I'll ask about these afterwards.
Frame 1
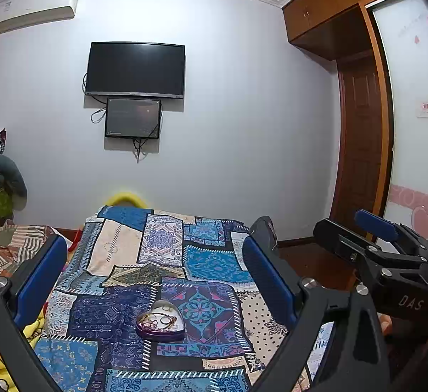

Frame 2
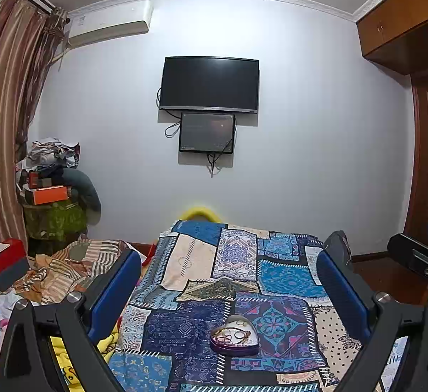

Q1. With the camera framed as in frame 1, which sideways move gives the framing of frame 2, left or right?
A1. Left.

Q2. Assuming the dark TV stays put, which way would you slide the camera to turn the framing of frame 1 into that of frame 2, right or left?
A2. Left.

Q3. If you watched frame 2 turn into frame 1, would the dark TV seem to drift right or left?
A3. Left.

